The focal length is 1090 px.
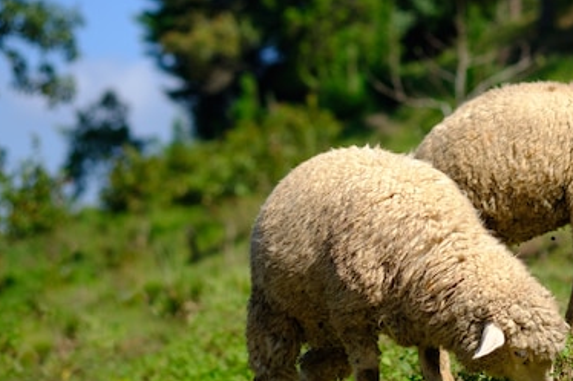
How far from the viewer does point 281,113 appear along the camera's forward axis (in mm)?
29368

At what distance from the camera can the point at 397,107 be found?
110 ft

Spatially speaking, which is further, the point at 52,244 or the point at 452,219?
the point at 52,244

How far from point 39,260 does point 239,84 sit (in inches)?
737

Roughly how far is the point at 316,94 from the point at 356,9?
3177 mm

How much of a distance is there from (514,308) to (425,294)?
0.54 m

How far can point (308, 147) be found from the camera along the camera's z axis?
25993 millimetres

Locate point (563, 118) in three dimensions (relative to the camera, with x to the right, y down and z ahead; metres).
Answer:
(2.13, -0.56, 8.33)

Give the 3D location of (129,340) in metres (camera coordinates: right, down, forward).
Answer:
(-2.41, 2.31, 16.94)

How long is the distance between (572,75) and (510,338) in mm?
19950

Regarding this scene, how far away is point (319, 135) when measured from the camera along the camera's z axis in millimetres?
27173

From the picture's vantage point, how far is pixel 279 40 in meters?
41.8

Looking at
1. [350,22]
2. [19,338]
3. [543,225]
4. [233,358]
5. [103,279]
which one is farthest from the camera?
[350,22]

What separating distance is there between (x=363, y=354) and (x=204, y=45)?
34.7 m

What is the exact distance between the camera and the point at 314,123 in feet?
92.8

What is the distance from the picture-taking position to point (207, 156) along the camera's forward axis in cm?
3062

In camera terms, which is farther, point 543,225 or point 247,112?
point 247,112

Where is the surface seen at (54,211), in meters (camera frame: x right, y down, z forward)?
(-4.40, 0.41, 21.10)

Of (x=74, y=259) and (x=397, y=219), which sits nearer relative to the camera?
(x=397, y=219)

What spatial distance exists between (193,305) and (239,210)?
387 inches

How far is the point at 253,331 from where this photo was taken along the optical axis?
7576 millimetres

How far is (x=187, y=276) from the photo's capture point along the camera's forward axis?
19343 mm

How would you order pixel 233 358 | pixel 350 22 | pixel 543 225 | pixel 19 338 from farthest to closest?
1. pixel 350 22
2. pixel 19 338
3. pixel 233 358
4. pixel 543 225
